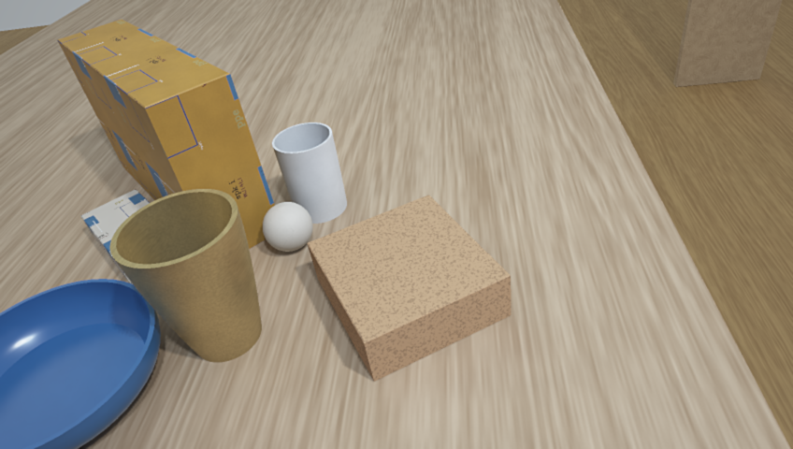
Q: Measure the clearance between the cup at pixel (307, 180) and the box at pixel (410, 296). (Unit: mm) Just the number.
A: 69
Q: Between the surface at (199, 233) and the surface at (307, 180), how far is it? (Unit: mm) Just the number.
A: 113
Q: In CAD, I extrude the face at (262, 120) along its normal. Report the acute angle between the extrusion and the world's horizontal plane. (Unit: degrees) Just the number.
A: 90
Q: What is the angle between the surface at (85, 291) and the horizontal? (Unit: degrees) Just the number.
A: 83
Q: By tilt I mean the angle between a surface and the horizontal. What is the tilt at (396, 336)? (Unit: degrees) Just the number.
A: 90
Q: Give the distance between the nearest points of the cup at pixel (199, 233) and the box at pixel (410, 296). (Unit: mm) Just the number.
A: 45
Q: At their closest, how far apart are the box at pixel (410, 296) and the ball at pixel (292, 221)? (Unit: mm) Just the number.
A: 34
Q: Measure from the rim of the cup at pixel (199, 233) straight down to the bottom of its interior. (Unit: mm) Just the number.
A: 98
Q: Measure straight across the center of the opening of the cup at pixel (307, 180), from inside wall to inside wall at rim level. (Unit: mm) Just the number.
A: 49
